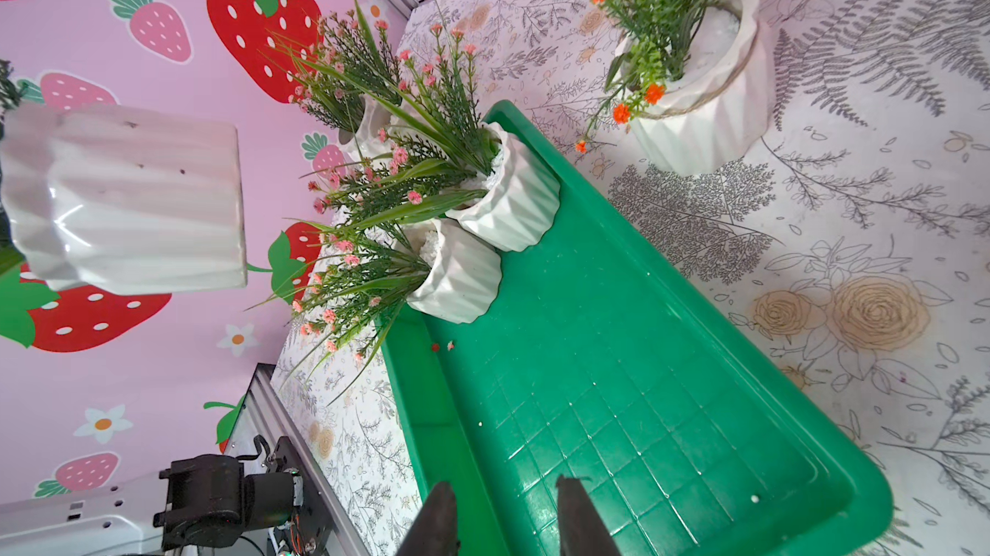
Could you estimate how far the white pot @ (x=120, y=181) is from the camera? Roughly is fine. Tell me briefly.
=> That's 0.16 m.
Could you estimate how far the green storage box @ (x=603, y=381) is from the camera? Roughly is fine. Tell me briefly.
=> That's 0.29 m.
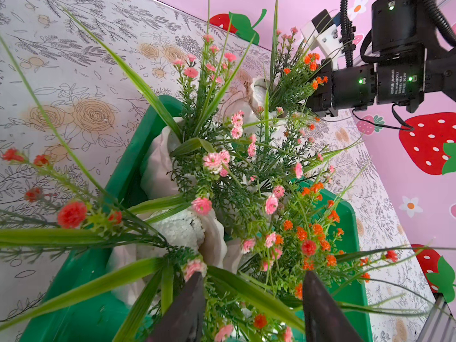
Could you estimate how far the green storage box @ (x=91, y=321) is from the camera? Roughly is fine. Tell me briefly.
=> That's 0.18 m.
